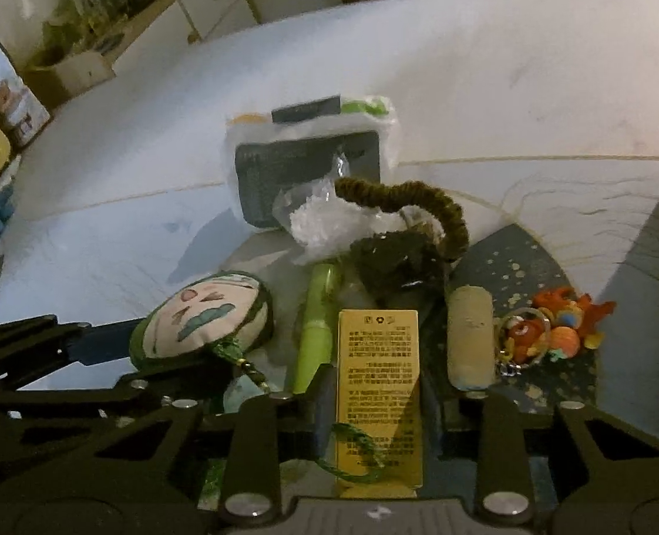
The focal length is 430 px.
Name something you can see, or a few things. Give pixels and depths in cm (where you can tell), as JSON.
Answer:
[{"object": "beige roll", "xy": [470, 337], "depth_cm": 19.1}, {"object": "clear plastic bag", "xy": [318, 219]}, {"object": "orange keychain toy", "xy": [551, 327], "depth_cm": 18.6}, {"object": "green tube", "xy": [318, 324]}, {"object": "flat yellow box", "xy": [378, 378], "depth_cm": 12.4}, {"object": "white packet", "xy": [311, 154], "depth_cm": 25.4}]

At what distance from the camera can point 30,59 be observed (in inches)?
30.47

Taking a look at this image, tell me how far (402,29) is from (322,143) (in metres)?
0.268

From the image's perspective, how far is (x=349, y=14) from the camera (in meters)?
0.487

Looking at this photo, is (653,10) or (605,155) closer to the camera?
(605,155)

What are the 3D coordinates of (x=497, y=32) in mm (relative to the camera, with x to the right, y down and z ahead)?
(161, -235, 369)

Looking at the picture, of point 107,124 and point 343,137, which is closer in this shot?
point 343,137

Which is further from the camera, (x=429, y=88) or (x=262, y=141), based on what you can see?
(x=429, y=88)

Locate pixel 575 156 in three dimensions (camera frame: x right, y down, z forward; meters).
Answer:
(0.166, -0.077, 0.261)

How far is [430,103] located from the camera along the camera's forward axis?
1.115 ft

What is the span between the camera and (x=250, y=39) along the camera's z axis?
1.779 feet

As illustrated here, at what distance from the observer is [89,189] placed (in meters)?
0.432

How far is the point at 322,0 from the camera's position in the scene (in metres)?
1.094

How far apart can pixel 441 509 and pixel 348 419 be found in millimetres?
68

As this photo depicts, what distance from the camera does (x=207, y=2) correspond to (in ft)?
2.731

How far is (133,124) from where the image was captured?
19.82 inches

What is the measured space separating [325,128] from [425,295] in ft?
0.369

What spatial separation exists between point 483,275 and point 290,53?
37.6 centimetres
